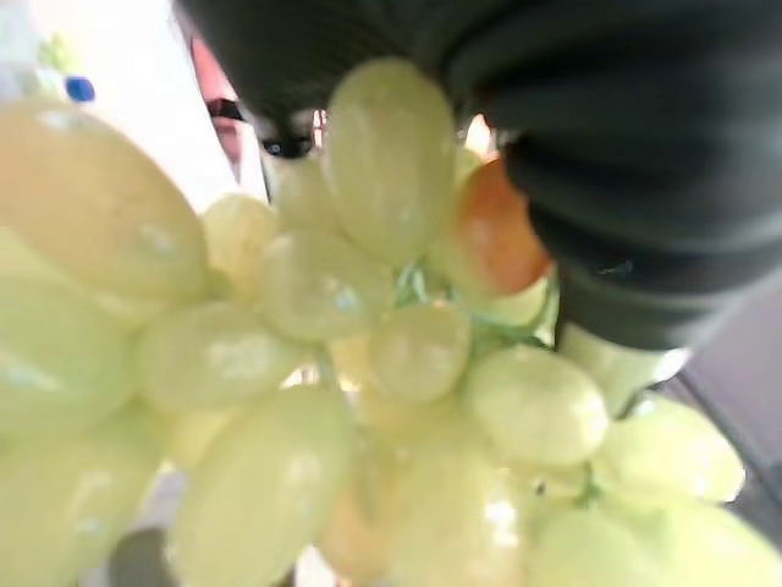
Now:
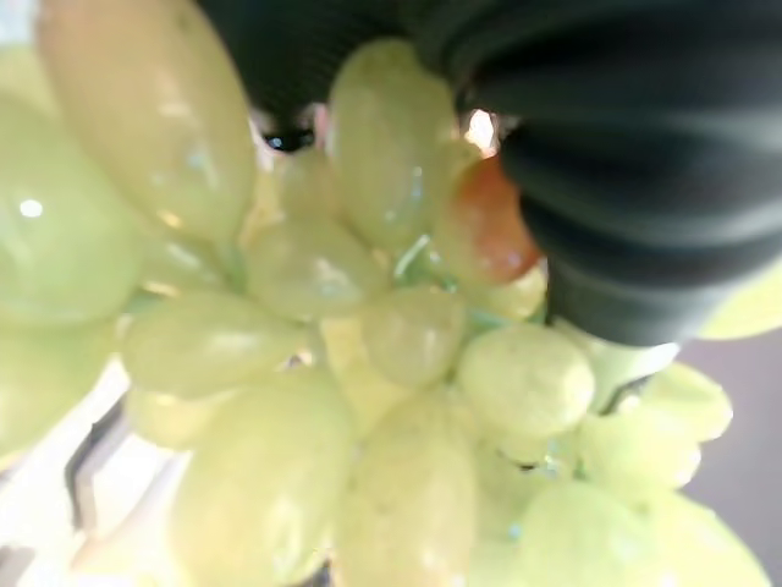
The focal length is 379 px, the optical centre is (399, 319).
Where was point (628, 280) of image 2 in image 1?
on the gripper
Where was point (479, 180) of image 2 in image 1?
moved
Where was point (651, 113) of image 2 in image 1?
on the gripper
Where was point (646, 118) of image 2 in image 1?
on the gripper
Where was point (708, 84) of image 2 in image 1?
on the gripper
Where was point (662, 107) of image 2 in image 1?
on the gripper
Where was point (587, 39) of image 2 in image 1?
on the gripper
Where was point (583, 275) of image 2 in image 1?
on the gripper
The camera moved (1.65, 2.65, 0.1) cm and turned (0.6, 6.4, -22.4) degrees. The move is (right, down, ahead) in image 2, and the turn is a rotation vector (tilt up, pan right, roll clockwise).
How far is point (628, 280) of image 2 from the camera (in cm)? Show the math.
Match in image 1: it moves with the camera, so can't triangulate
Depth ≈ 4.7 cm
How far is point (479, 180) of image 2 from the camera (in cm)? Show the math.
Match in image 1: it moved, so can't triangulate
Depth ≈ 5.9 cm
